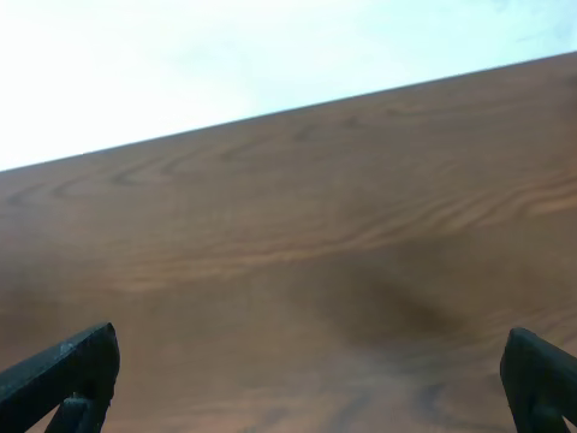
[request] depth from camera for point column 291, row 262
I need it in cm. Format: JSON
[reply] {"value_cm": 51.3}
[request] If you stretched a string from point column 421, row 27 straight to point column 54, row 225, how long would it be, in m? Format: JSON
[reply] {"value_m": 0.687}
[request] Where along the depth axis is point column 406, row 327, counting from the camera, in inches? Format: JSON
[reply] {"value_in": 16.7}
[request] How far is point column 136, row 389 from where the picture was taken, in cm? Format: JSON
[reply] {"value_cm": 44.5}
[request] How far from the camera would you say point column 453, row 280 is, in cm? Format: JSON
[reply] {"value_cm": 44.7}
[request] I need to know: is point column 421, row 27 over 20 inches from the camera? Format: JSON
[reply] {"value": true}
